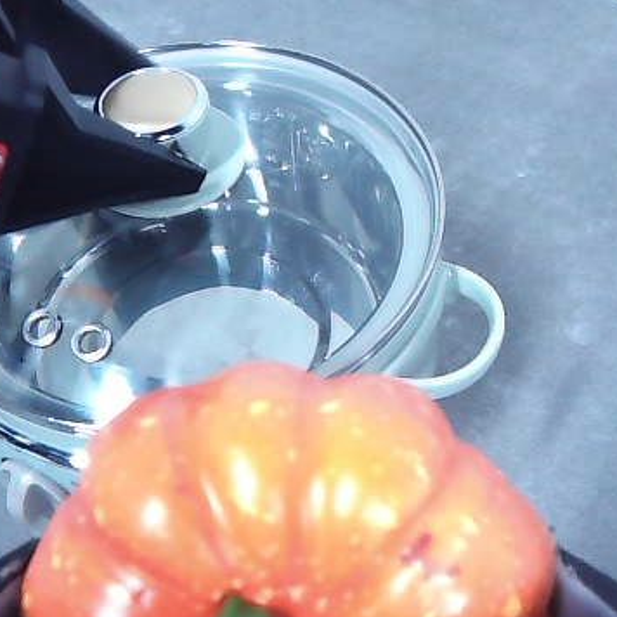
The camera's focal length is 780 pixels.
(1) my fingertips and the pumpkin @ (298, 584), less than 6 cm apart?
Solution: Yes.
